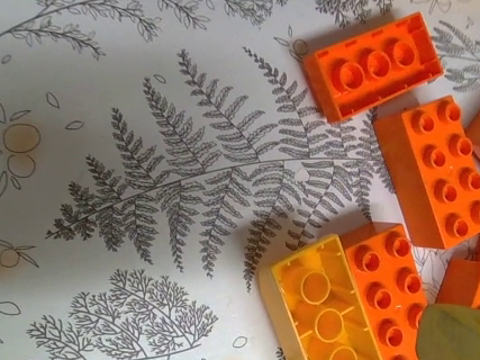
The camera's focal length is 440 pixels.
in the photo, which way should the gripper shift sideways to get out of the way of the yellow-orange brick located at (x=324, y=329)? Left.
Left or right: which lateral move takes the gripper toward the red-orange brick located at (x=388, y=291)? Right.
